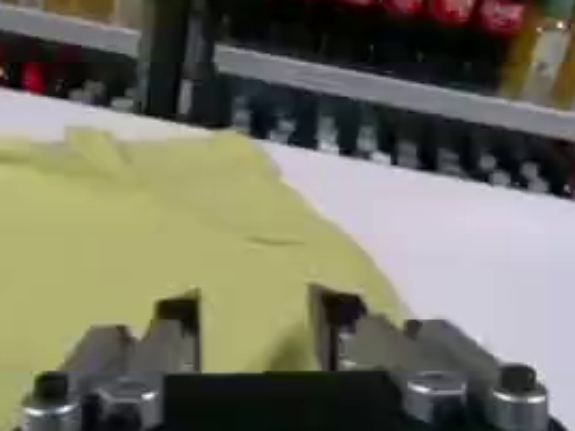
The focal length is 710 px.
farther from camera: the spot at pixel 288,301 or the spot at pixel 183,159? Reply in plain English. The spot at pixel 183,159, by depth.
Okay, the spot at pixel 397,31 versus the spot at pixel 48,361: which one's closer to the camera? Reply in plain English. The spot at pixel 48,361, it seems.
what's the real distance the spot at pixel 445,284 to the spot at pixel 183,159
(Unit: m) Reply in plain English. roughly 0.199 m
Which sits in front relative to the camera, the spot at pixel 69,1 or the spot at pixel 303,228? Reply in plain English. It's the spot at pixel 303,228.
